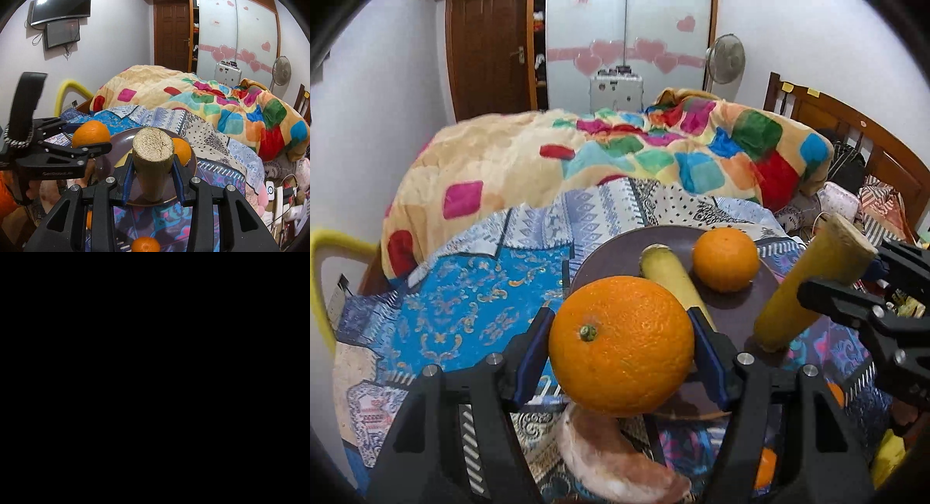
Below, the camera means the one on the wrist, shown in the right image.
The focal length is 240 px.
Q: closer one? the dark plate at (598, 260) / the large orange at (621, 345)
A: large orange
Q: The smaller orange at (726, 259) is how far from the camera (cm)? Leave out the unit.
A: 18.3
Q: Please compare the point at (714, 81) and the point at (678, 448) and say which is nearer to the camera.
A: point at (678, 448)
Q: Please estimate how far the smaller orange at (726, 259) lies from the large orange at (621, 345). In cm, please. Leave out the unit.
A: 13.6
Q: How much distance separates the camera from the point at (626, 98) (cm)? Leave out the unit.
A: 135.6
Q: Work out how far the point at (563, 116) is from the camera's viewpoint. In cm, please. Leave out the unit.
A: 73.9
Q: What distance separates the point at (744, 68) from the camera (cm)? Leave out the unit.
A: 123.4
